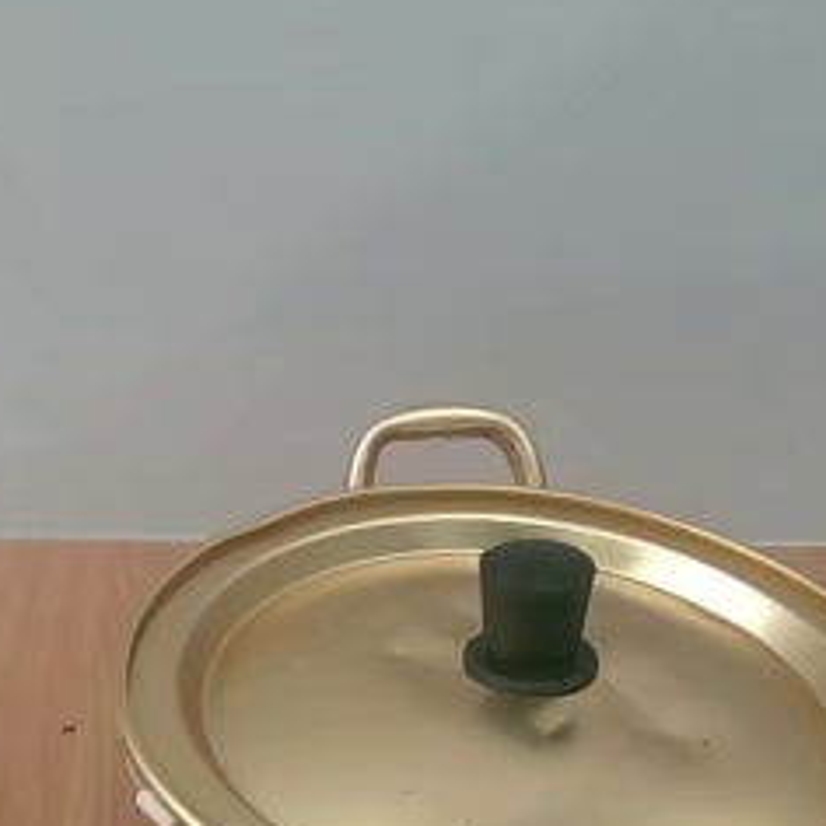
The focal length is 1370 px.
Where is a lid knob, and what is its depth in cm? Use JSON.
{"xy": [537, 586], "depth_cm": 26.9}
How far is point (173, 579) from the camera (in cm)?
31.4
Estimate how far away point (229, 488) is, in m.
0.485
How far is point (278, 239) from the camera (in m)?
0.437
